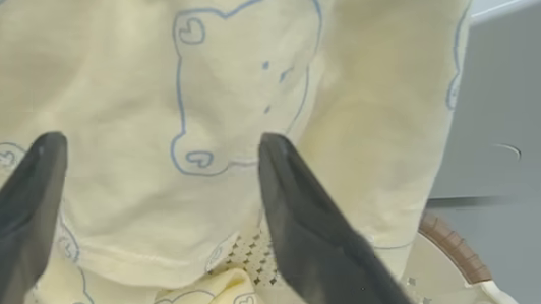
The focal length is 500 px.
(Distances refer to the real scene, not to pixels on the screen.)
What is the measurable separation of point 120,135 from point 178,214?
4.4cm

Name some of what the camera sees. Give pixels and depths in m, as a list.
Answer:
- hanging garment (214, 27): 0.147 m

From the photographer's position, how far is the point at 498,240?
0.482 metres

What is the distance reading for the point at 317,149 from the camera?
239mm

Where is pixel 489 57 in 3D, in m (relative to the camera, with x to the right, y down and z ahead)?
(0.102, -0.046, 0.255)

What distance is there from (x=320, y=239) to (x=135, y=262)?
0.145 meters

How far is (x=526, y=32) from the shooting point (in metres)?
0.239

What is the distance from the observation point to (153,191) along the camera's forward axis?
188 mm

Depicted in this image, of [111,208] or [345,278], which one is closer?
[345,278]

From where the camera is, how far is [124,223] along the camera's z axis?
0.196m

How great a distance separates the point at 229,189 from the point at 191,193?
16mm

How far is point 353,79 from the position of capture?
0.207m

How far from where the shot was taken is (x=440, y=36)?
0.616 feet

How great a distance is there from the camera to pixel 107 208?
0.190 m

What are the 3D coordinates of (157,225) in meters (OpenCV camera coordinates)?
(-0.045, 0.030, 0.201)

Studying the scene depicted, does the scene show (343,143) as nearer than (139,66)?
No

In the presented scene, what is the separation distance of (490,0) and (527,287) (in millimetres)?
326

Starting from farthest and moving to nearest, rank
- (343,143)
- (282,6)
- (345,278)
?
(343,143)
(282,6)
(345,278)
